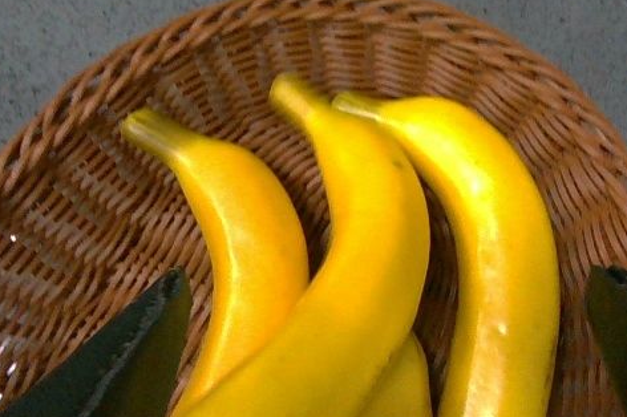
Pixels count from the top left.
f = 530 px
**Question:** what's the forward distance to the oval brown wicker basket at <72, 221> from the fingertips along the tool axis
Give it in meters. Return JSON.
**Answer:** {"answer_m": 0.100}

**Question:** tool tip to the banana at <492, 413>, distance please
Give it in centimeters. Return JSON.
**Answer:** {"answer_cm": 12.6}

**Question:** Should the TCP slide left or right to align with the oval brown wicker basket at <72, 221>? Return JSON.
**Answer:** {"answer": "left"}

